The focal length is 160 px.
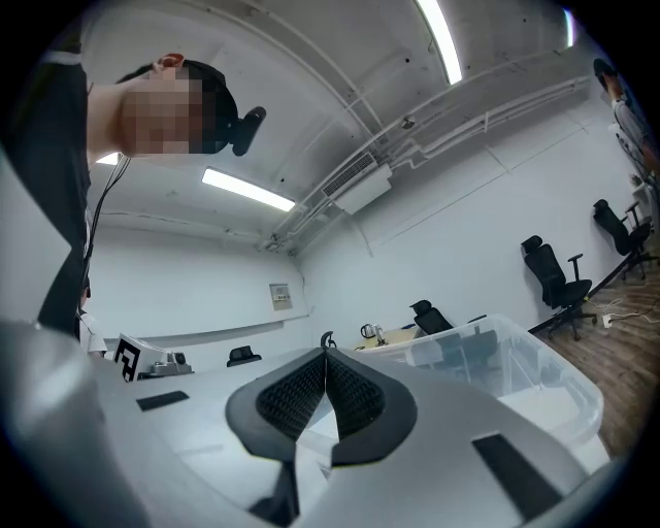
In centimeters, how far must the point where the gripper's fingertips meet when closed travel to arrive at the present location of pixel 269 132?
246.9

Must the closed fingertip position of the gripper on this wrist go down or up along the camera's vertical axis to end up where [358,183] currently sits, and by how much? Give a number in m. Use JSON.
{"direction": "up", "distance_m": 1.363}

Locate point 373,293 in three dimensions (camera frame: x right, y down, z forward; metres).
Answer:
(0.815, 0.396, 2.625)

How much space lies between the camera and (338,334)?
2.99 metres

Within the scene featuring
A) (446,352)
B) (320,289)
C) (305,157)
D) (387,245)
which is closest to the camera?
(446,352)

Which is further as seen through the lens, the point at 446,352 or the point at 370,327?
the point at 370,327

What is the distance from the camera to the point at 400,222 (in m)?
2.41

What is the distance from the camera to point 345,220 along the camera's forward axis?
3096 mm

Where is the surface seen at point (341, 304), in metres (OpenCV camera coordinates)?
(0.297, 0.670, 3.008)

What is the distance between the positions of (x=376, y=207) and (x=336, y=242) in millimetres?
1055

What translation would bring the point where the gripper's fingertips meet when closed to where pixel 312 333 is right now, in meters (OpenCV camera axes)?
(-0.305, 1.392, 3.327)

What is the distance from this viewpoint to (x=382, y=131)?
1.46m

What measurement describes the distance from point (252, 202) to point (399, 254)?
261.1 centimetres

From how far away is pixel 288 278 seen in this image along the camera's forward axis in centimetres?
351.4

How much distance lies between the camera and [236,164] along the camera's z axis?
1.77 m

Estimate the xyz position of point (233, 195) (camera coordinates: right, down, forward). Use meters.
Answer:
(-1.474, -1.193, 2.132)

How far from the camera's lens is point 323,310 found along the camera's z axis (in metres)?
3.30

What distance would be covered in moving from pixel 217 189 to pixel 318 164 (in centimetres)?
162.0

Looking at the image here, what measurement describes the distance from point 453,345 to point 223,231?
296.2cm

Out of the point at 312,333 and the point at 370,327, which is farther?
the point at 312,333

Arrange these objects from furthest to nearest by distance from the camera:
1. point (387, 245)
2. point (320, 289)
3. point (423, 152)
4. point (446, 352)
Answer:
1. point (320, 289)
2. point (387, 245)
3. point (423, 152)
4. point (446, 352)

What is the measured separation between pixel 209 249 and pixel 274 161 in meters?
1.84

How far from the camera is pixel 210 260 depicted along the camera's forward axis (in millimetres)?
2336

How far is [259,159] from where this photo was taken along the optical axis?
1855 mm

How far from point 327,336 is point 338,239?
87.83 inches

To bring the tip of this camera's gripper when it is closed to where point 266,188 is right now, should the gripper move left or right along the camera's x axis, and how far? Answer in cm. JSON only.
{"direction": "left", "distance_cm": 74.4}
